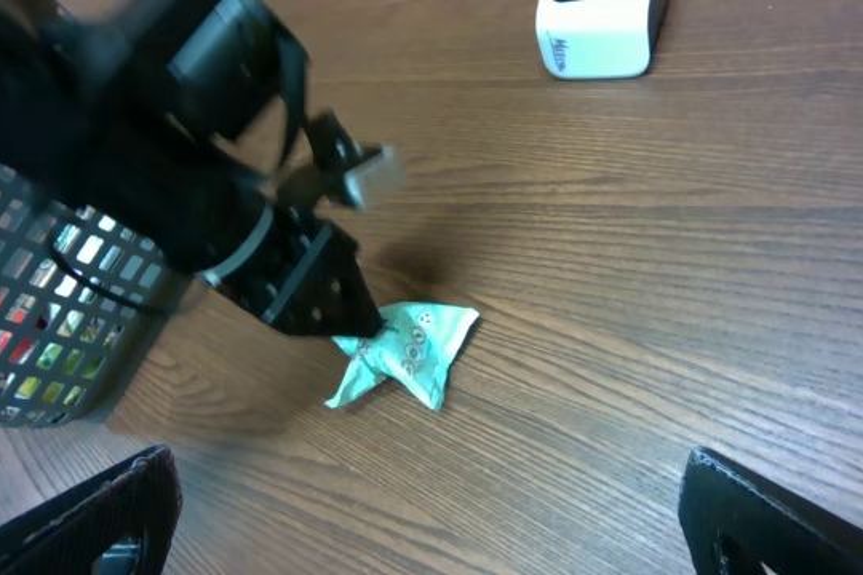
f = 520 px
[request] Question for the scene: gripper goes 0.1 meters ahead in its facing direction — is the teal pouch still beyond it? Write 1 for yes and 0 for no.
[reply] 1
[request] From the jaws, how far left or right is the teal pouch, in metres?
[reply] left 0.013
